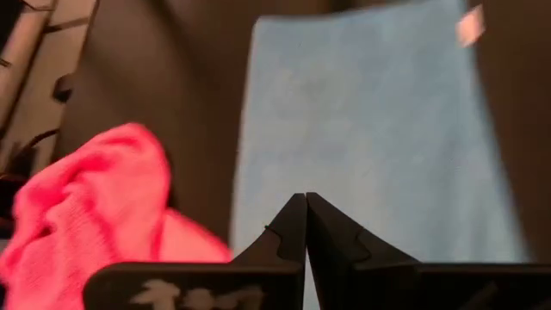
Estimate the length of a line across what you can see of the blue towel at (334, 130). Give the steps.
Actual size ≈ 19.9 cm
Endpoints: (241, 130), (491, 130)
Size in the image = 491 − 241 = 250 px
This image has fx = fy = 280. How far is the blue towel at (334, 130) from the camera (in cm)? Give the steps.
Depth = focal length × actual size / size in the image = 280 × 19.9 / 250 = 22.3 cm
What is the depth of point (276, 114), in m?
0.256
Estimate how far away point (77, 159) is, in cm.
26.3
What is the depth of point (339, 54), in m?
0.263
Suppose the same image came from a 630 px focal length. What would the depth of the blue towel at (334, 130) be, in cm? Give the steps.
Depth = focal length × actual size / size in the image = 630 × 19.9 / 250 = 50.1 cm
